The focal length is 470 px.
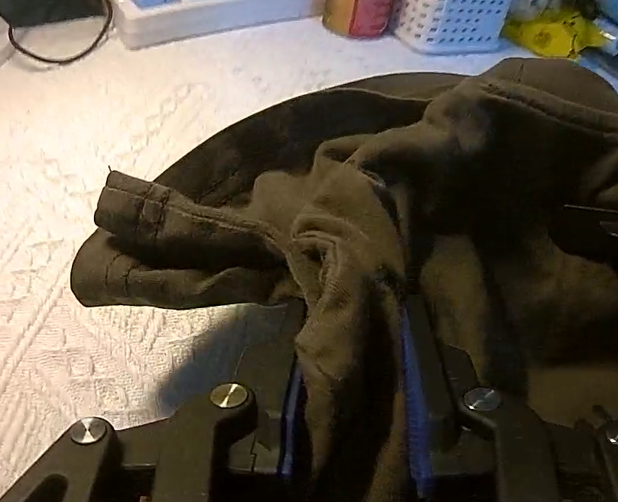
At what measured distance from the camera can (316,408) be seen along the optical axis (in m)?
0.091

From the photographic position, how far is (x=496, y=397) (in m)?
0.077

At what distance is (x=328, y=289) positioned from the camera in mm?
106

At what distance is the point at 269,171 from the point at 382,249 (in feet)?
0.156

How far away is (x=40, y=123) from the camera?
0.225 meters

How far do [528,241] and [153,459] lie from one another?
0.465 feet

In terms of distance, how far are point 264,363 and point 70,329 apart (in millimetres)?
102

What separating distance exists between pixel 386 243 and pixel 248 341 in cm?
7.8

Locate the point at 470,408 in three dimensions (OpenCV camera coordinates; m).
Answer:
(0.028, 0.028, 0.075)

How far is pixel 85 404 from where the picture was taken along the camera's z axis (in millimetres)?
143

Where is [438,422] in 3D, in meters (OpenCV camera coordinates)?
(0.021, 0.030, 0.074)

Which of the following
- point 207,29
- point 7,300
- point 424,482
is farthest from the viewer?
point 207,29

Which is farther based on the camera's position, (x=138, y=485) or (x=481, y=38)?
(x=481, y=38)

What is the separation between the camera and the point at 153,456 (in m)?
0.074

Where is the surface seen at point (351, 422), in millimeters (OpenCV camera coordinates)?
(8, 37, 95)

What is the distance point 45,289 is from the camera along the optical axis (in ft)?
0.545

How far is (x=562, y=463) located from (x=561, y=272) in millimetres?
106

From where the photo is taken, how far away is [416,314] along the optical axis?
4.14 inches

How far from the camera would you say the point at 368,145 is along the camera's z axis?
5.13 inches

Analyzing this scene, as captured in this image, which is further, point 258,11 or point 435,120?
point 258,11

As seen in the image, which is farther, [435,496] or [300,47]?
[300,47]

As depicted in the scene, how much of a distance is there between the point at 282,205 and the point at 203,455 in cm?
7.6

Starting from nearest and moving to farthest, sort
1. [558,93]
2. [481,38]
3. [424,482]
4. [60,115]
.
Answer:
[424,482] < [558,93] < [60,115] < [481,38]
